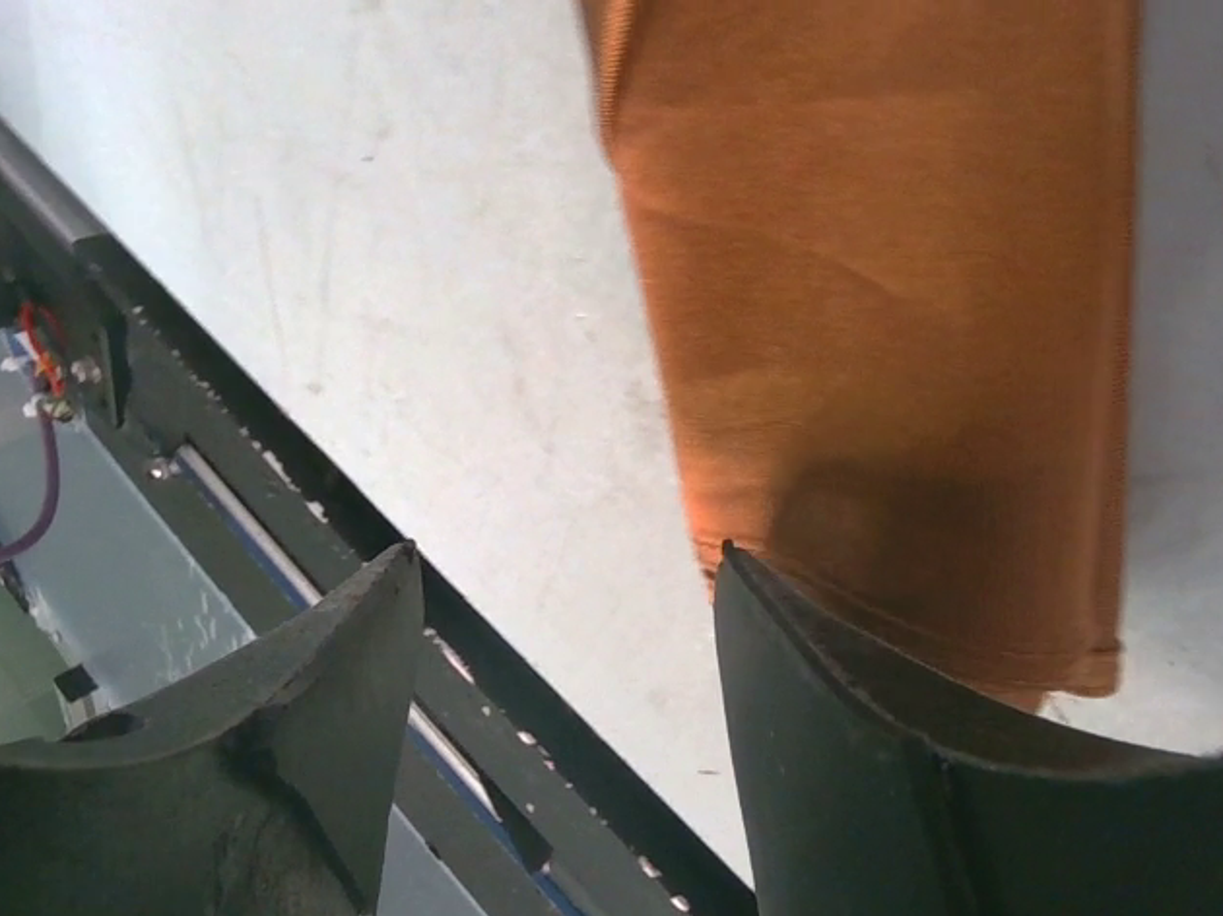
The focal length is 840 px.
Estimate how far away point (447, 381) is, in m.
0.225
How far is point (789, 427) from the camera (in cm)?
14.2
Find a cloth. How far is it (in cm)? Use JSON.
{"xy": [868, 146], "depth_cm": 11.7}
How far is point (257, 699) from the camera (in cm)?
8.1
